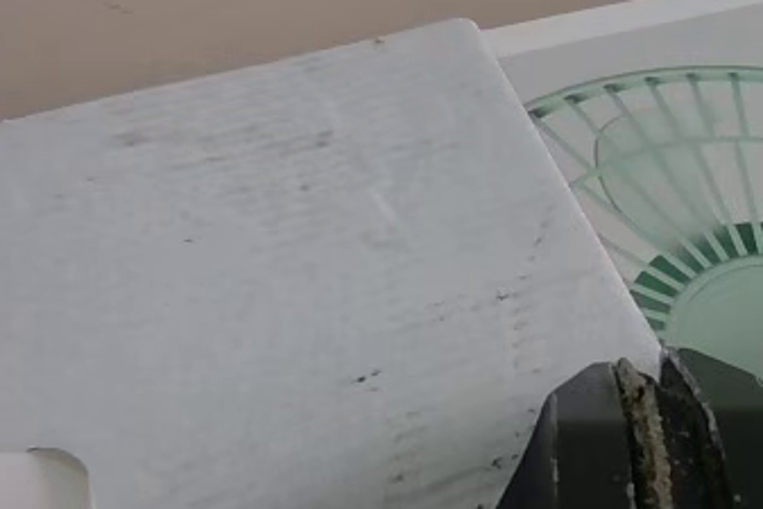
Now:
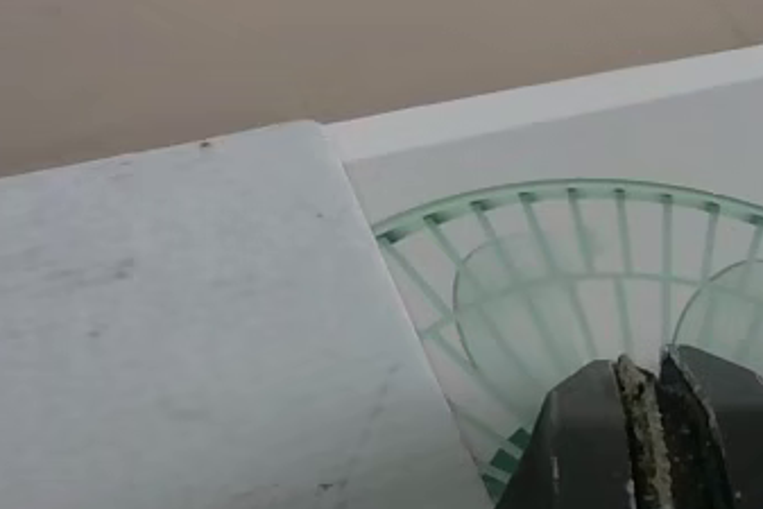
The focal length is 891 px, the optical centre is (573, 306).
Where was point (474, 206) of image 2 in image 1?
[607, 89]
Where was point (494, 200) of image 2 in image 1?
[624, 83]
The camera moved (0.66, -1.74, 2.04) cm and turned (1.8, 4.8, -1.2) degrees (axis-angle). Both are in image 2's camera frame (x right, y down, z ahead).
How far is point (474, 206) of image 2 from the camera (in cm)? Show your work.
Match in image 1: (607, 89)
Lens distortion: small
With the camera's turn undone = (607, 89) rotated by (-1.8, -4.8, 1.2) degrees = (537, 118)
Parallax in y = 118 - 206 = -88 px
Pixels from centre = 118 - 306 = -188 px
Depth = (focal length * move down - pixels from centre * move ahead) / parallax = (891 * (-1.74) - (-188) * 2.04) / (-88) = (-1550.34 - (-383.52)) / (-88) = -1166.82 / (-88) = 13.3 cm
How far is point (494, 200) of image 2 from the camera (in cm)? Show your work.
Match in image 1: (624, 83)
Lens distortion: small
With the camera's turn undone = (624, 83) rotated by (-1.8, -4.8, 1.2) degrees = (554, 113)
Parallax in y = 113 - 200 = -87 px
Pixels from centre = 113 - 306 = -193 px
Depth = (focal length * move down - pixels from centre * move ahead) / parallax = (891 * (-1.74) - (-193) * 2.04) / (-87) = (-1550.34 - (-393.72)) / (-87) = -1156.62 / (-87) = 13.3 cm
